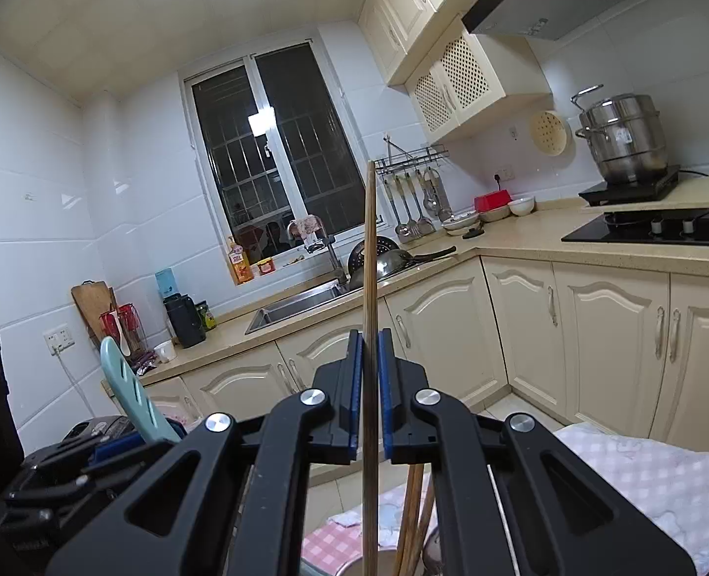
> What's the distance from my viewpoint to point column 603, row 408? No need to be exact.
The depth is 0.68m.
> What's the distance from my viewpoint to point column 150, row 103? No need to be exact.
The depth is 1.28m.
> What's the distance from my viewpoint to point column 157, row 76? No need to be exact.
The depth is 1.27m.
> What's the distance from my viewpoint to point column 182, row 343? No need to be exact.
The depth is 1.24m.
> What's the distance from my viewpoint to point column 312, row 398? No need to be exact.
The depth is 0.08m.
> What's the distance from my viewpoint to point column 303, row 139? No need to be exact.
The depth is 1.60m.
